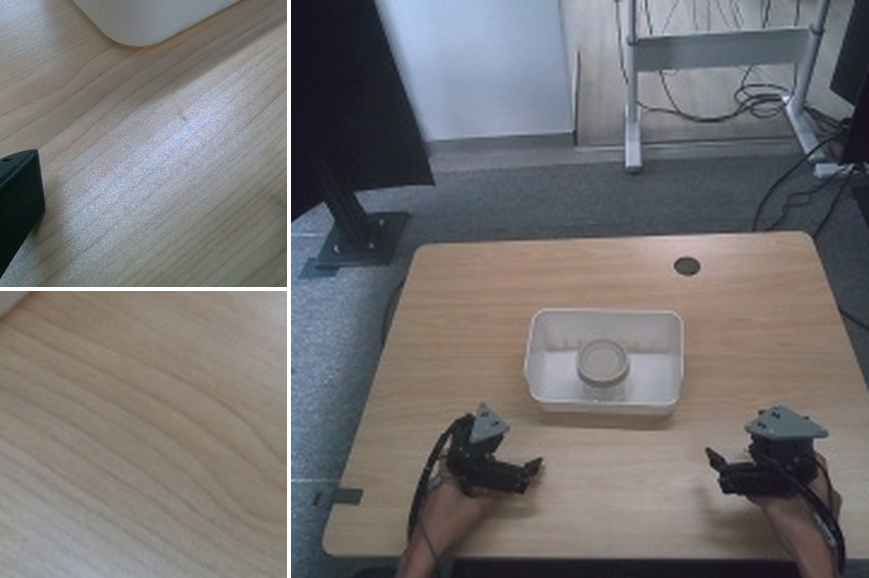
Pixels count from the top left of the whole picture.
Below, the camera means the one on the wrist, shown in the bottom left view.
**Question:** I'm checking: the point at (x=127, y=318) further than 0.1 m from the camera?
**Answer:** Yep

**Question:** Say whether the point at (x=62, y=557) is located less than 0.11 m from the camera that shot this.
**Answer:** Nope

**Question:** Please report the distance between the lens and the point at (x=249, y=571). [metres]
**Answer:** 0.167 m

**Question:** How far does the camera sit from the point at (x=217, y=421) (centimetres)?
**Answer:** 19.7 cm

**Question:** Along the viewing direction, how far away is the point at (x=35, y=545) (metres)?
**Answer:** 0.155 m

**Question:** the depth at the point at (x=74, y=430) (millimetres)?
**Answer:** 181 mm

